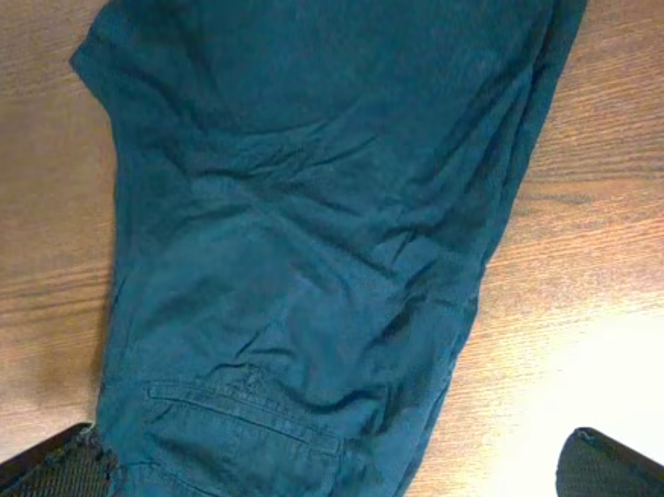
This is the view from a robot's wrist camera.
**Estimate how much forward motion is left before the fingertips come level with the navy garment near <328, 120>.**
roughly 285 millimeters

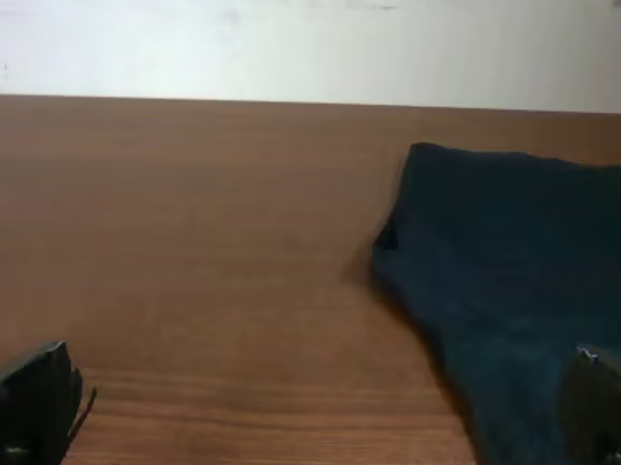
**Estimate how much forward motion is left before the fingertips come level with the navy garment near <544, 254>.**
roughly 262 millimeters

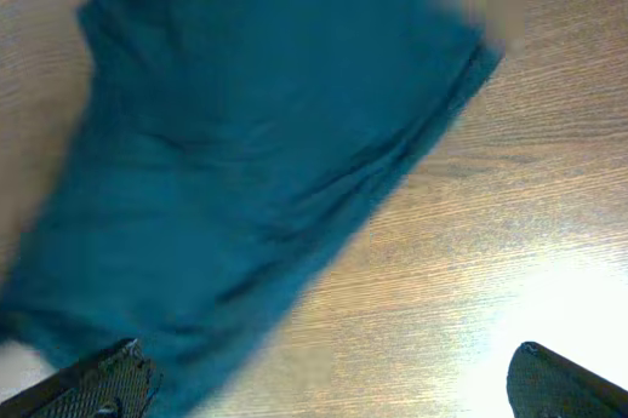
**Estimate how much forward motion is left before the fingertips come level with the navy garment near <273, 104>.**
roughly 290 millimeters

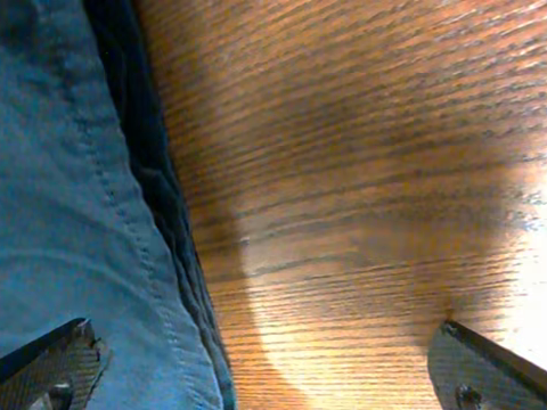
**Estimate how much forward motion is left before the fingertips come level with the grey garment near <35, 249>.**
roughly 52 millimeters

